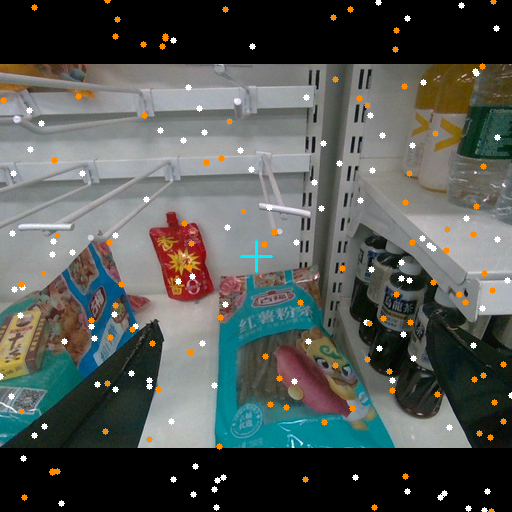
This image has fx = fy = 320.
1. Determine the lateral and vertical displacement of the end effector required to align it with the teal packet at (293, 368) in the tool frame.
3.3 centimeters to the right, then 26.7 centimeters down
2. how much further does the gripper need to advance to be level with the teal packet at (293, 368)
22.1 centimeters
